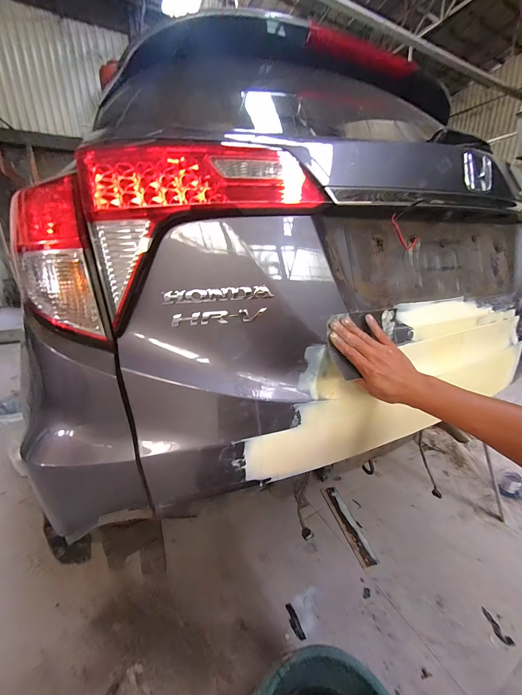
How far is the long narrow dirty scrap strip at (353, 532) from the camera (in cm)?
107.5
